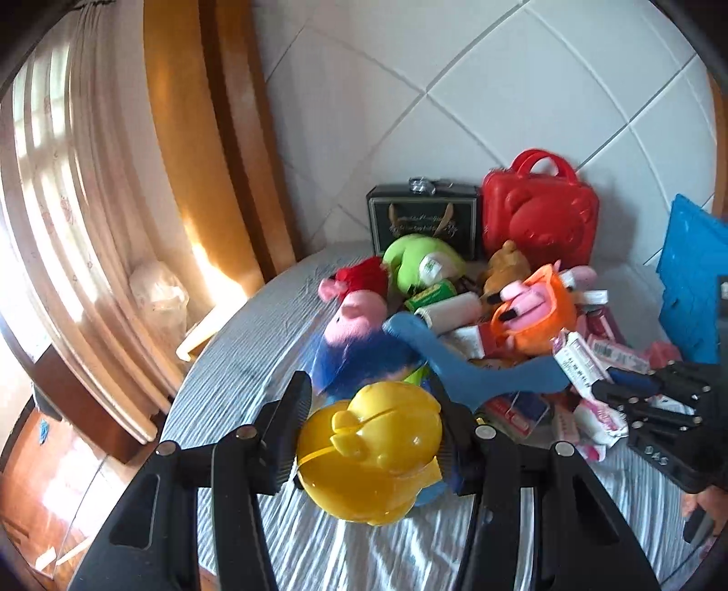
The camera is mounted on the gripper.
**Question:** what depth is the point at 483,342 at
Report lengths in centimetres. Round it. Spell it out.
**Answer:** Thirty-one centimetres.

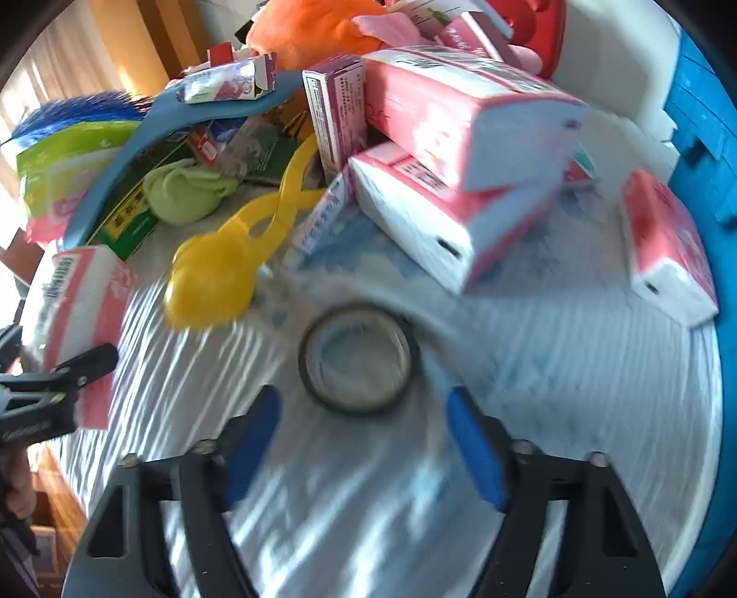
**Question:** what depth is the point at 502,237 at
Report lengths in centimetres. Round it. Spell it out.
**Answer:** Thirteen centimetres.

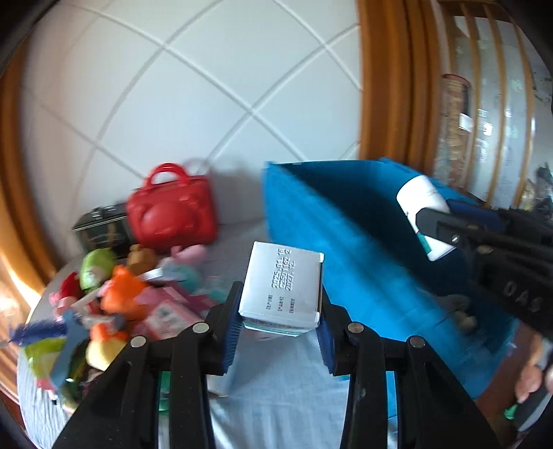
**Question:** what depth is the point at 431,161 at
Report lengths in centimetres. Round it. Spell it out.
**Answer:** Seventy-six centimetres.

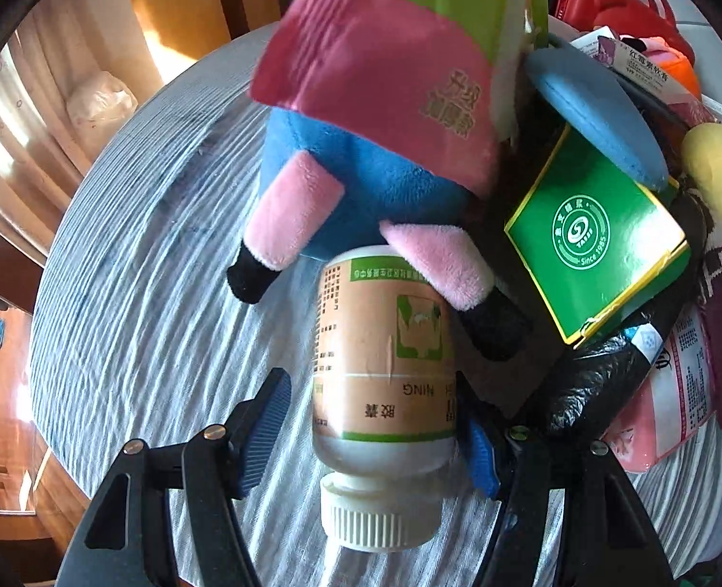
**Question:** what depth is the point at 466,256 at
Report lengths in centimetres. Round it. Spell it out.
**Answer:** Nine centimetres.

